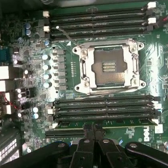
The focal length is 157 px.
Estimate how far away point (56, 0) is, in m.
0.220
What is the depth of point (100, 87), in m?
0.231
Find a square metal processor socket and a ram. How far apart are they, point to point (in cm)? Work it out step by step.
Square metal processor socket: at (110, 65), depth ≈ 23.1 cm
Ram: at (105, 122), depth ≈ 23.0 cm
Offset across the image ≈ 8.5 cm
Depth offset = 23.1 − 23.0 = 0.1 cm
Straight-line distance = √(offset across the image² + depth offset²) = √(8.5² + 0.1²) = 8.5 cm
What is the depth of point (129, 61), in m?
0.225
